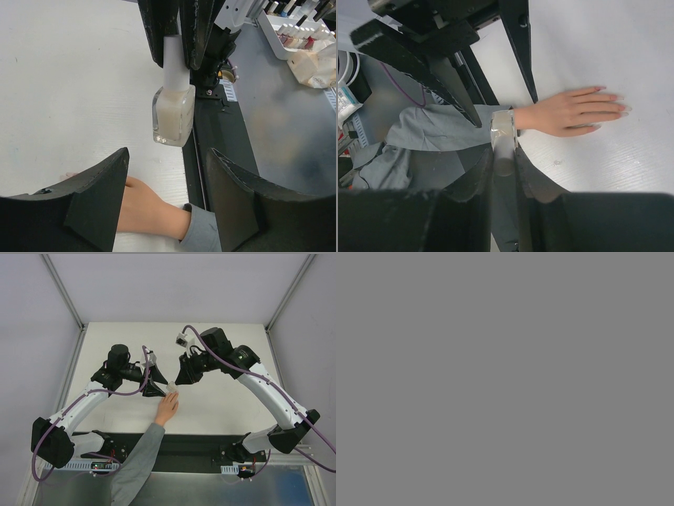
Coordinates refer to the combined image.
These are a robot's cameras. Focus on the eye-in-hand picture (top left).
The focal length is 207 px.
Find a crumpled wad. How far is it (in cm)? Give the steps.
Location: (315, 63)
Endpoints: (311, 51), (319, 88)
Apparent span = √((319 - 311)² + (88 - 51)²) = 38 px
Physical span ≈ 11.7 cm
Distance = focal length · physical span / apparent span = 207 · 11.7 / 38 = 63.7 cm
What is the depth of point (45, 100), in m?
0.41
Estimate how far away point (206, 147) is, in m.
0.44
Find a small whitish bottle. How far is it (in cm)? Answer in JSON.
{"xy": [173, 116], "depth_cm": 12.4}
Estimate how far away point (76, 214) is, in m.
0.07
